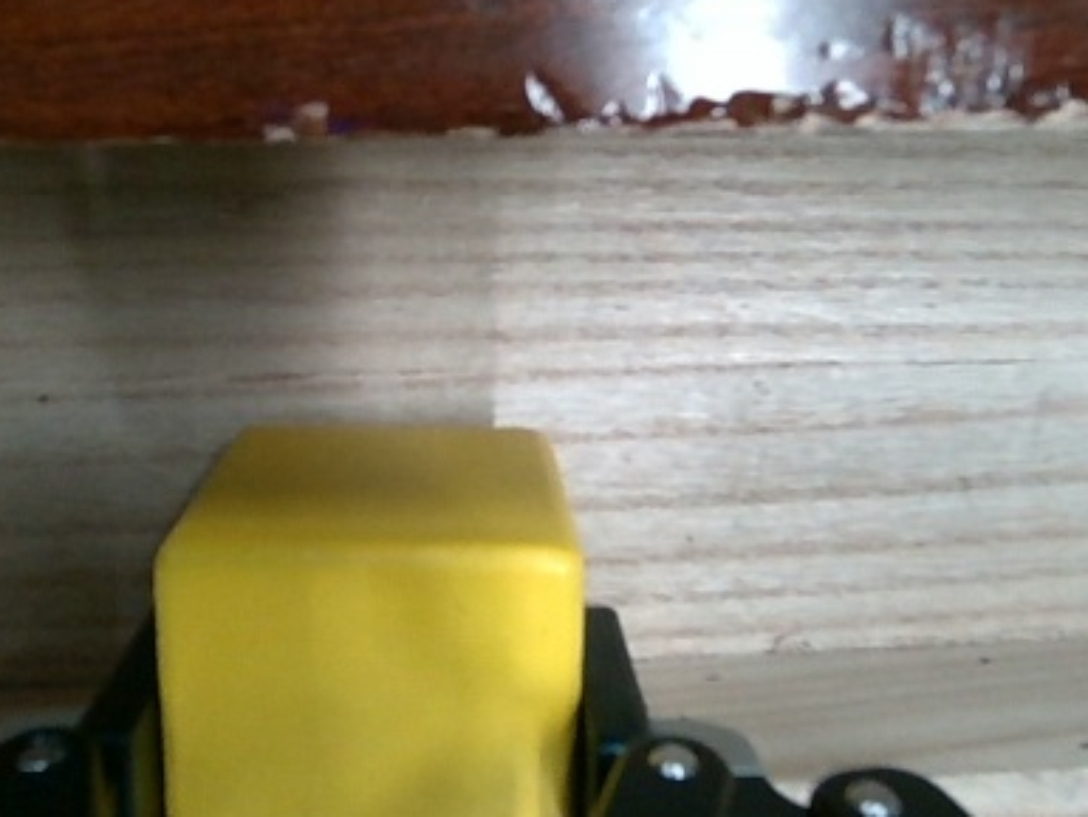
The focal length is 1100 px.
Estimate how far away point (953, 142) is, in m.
0.191
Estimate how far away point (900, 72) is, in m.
0.102
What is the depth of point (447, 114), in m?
0.099
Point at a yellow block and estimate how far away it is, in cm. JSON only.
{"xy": [365, 586], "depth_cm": 12.6}
